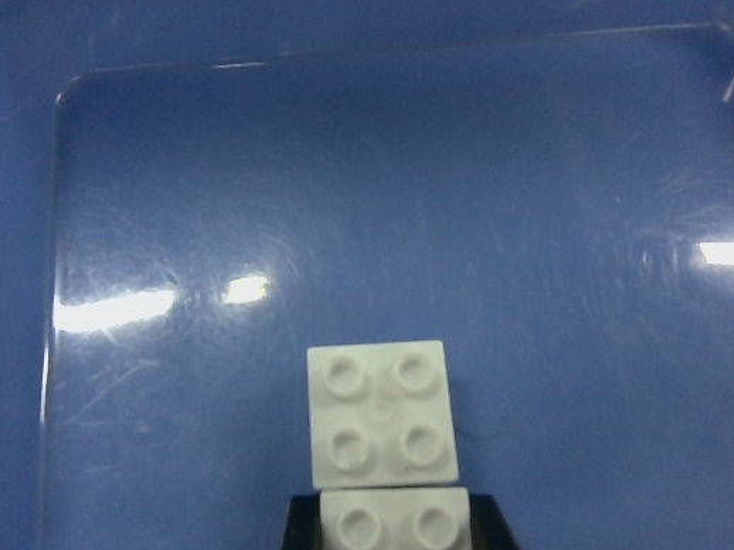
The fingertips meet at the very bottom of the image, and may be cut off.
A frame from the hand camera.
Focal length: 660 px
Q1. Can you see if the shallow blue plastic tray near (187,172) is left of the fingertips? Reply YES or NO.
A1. YES.

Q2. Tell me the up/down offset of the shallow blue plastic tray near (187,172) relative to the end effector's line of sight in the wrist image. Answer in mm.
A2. Up by 91mm.

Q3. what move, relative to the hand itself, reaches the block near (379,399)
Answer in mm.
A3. Left by 4mm, up by 36mm and back by 8mm.

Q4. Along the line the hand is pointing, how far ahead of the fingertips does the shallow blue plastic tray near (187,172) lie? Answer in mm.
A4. Roughly 42mm.

